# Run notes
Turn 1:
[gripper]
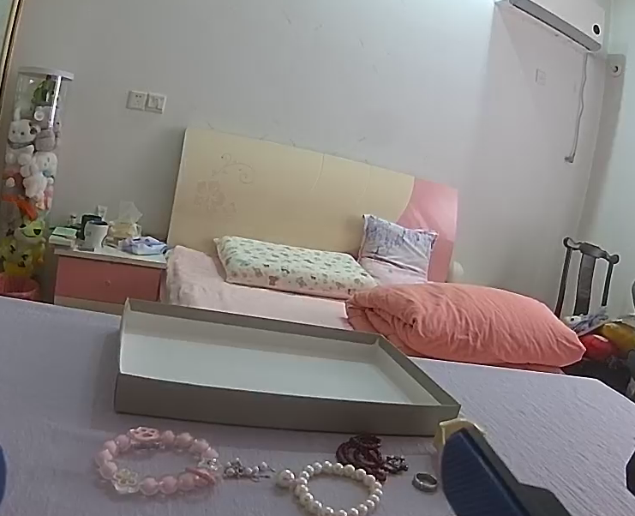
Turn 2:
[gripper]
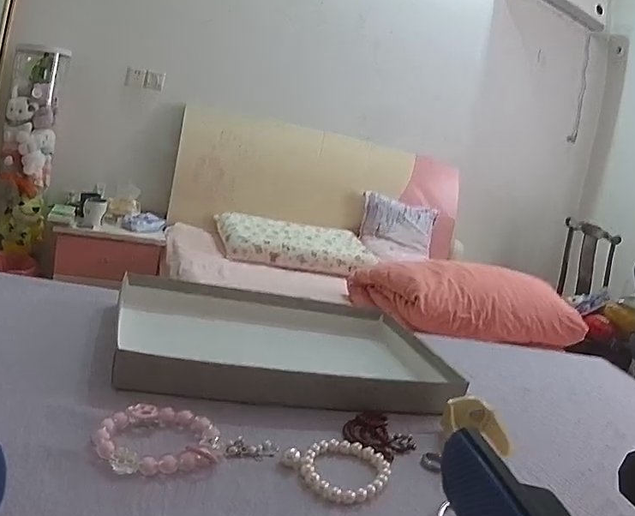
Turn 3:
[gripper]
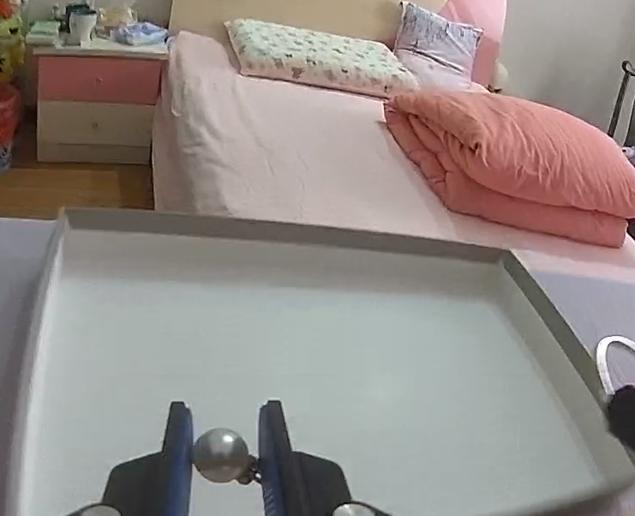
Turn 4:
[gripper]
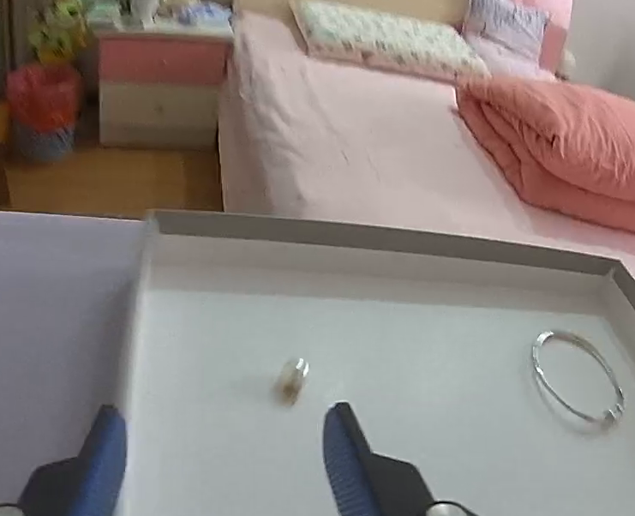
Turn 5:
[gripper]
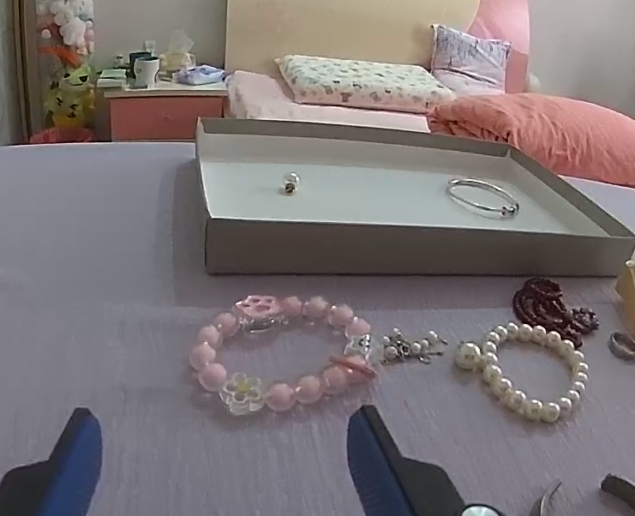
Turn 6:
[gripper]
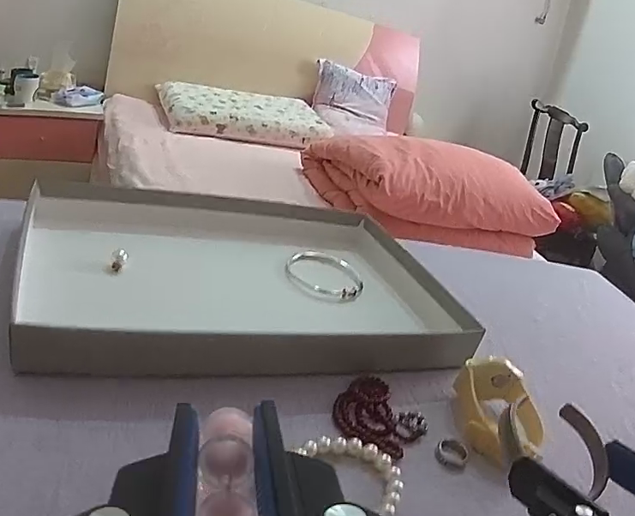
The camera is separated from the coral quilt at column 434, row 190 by 1.39 m.
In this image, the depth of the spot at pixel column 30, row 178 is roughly 1.75 m.
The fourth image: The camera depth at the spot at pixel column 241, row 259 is 0.28 m.
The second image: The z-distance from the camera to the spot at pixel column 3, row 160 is 1.89 m.
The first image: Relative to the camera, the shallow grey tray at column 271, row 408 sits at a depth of 0.42 m.
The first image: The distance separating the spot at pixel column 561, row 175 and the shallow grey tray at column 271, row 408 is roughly 3.25 m.
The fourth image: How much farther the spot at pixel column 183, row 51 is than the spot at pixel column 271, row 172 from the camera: 0.57 m.
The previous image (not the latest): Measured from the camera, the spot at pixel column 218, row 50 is 2.13 m away.
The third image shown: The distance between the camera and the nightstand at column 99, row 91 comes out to 1.64 m.
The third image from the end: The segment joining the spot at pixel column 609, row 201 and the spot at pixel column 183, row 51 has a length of 1.35 m.
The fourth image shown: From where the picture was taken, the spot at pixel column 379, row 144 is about 1.20 m away.
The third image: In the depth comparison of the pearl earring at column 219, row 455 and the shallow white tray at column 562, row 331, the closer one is the pearl earring.
